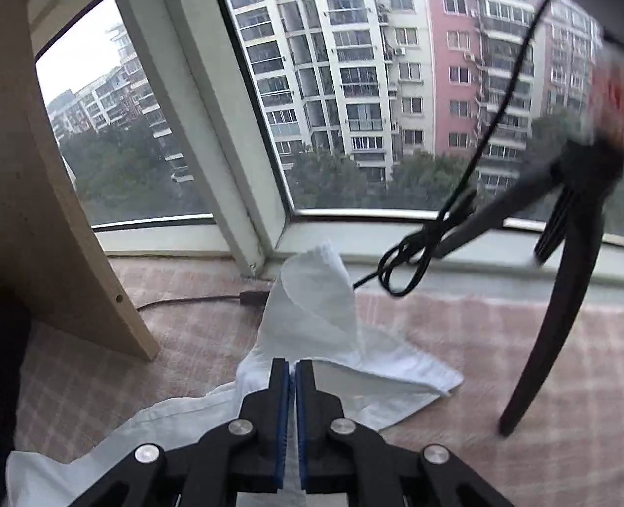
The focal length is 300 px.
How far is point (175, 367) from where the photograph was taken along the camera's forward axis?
20.5 cm

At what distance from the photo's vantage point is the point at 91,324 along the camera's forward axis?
0.215m

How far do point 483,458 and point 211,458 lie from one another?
158 mm

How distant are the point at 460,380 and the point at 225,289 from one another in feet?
0.655

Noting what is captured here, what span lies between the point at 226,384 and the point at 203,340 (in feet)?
0.159

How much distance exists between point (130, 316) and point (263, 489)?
18.7 cm

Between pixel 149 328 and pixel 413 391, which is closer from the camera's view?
pixel 413 391

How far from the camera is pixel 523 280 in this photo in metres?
0.211

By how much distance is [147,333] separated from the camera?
0.216 meters

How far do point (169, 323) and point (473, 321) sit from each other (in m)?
0.246

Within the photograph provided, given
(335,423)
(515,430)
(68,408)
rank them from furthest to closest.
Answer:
(68,408), (515,430), (335,423)

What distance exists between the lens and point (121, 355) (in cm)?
22.1

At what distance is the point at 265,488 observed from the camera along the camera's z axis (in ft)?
0.233

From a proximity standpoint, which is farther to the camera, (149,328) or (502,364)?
(149,328)

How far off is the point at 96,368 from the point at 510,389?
339 millimetres

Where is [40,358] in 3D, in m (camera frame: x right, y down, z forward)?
(-0.313, 0.111, 0.228)

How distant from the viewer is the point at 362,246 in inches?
10.42

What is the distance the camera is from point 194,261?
28.7cm

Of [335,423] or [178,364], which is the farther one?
[178,364]

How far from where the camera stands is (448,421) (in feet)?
0.494

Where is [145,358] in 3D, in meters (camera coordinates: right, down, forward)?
(-0.139, 0.085, 0.214)

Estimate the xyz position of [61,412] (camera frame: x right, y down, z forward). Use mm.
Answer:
(-233, 141, 179)

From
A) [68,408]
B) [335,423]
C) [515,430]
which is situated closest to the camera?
[335,423]
